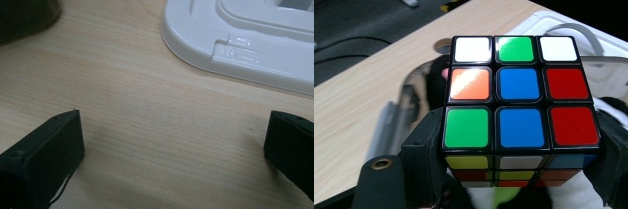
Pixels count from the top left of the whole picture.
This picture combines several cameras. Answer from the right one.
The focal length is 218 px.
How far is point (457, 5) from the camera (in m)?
1.697
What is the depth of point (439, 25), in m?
0.465
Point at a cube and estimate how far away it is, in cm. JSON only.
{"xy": [518, 98], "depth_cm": 8.6}
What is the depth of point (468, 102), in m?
0.085
